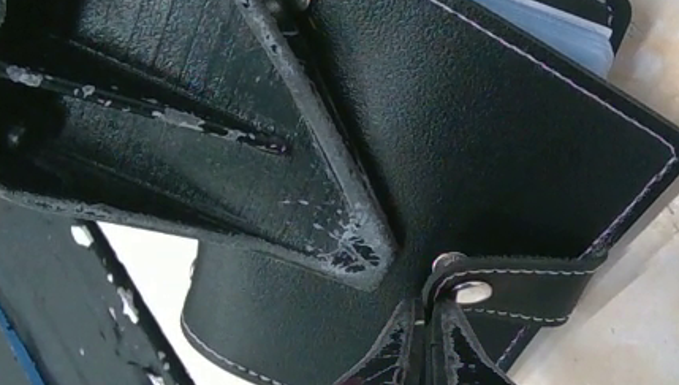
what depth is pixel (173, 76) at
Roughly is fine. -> 124 mm
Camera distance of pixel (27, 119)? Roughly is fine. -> 126 mm
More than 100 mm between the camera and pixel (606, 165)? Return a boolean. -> true
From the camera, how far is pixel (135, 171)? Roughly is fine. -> 135 mm
